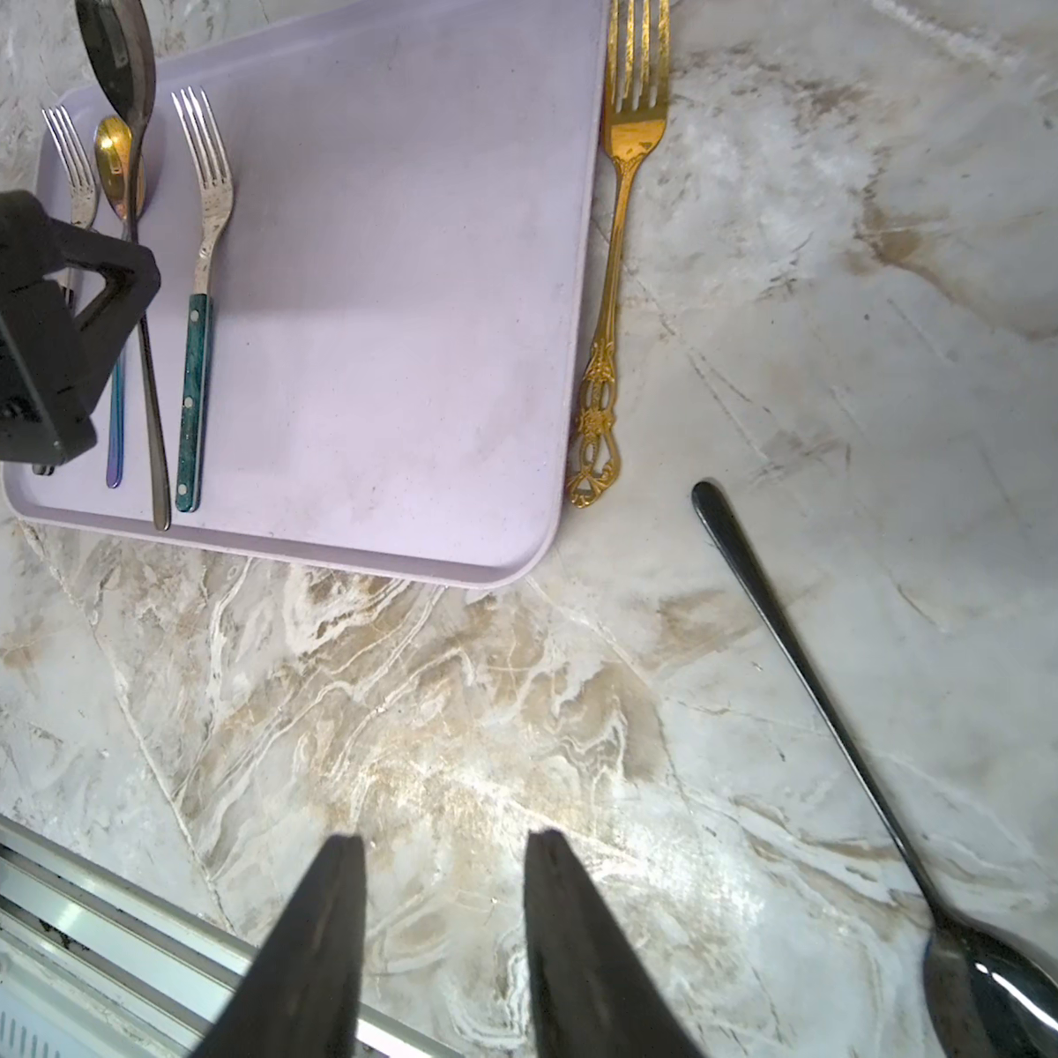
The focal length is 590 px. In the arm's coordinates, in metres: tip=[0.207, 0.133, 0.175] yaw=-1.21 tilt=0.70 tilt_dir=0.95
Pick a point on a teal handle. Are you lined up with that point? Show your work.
Teal handle: at (197, 354)
Where the gripper would land, going straight down: (620, 702)
Gap right in the picture ≈ -0.222 m
Gap up in the picture ≈ 0.164 m
Picture right, in the arm's axes = (cos(yaw), sin(yaw)) = (cos(-1.21), sin(-1.21)) = (0.353, -0.936)
Picture up, in the arm's axes = (-sin(yaw), cos(yaw)) = (0.936, 0.353)
Move = gap right · picture right + gap up · picture up = -0.222 · (0.353, -0.936) + 0.164 · (0.936, 0.353) = (0.075, 0.266) m
New position = tip + move = (0.207, 0.133) + (0.075, 0.266) = (0.282, 0.399) m
Length of the move = √(0.075² + 0.266²) = 0.276 m
Lined up (within 0.02 m)? 0.276 ≥ 0.02, so no
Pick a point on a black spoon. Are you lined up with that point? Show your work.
Black spoon: at (1002, 1011)
Where the gripper would land, going straight down: (620, 702)
Gap right in the picture ≈ 0.110 m
Gap up in the picture ≈ -0.071 m
Picture right, in the arm's axes = (cos(yaw), sin(yaw)) = (cos(-1.21), sin(-1.21)) = (0.353, -0.936)
Picture up, in the arm's axes = (-sin(yaw), cos(yaw)) = (0.936, 0.353)
Move = gap right · picture right + gap up · picture up = 0.110 · (0.353, -0.936) + (-0.071) · (0.936, 0.353) = (-0.028, -0.128) m
New position = tip + move = (0.207, 0.133) + (-0.028, -0.128) = (0.179, 0.005) m
Length of the move = √((-0.028)² + (-0.128)²) = 0.131 m
Lined up (within 0.02 m)? 0.131 ≥ 0.02, so no
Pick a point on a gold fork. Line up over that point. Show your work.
Gold fork: at (638, 93)
Where the gripper would land, going straight down: (620, 702)
Gap right in the picture ≈ 0.015 m
Gap up in the picture ≈ 0.236 m
Picture right, in the arm's axes = (cos(yaw), sin(yaw)) = (cos(-1.21), sin(-1.21)) = (0.353, -0.936)
Picture up, in the arm's axes = (-sin(yaw), cos(yaw)) = (0.936, 0.353)
Move = gap right · picture right + gap up · picture up = 0.015 · (0.353, -0.936) + 0.236 · (0.936, 0.353) = (0.226, 0.069) m
New position = tip + move = (0.207, 0.133) + (0.226, 0.069) = (0.433, 0.202) m
Length of the move = √(0.226² + 0.069²) = 0.236 m
Lined up already (within 0.02 m)? 0.236 ≥ 0.02, so no
